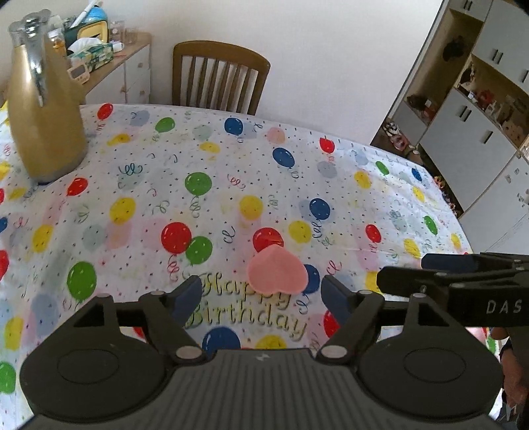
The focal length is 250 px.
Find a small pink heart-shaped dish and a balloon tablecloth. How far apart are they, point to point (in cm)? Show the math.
Small pink heart-shaped dish: at (276, 273), depth: about 30.2 cm
Balloon tablecloth: at (231, 185), depth: about 39.9 cm
Gap across the image: about 14.1 cm
Depth gap = 39.9 - 30.2 = 9.7 cm
Total distance = sqrt(gap across the image^2 + depth gap^2) = sqrt(14.1^2 + 9.7^2) = 17.1 cm
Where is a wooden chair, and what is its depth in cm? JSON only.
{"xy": [218, 79], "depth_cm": 101.4}
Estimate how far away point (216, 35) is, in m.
0.859
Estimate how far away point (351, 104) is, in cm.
116.9
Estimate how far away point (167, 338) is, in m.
0.062
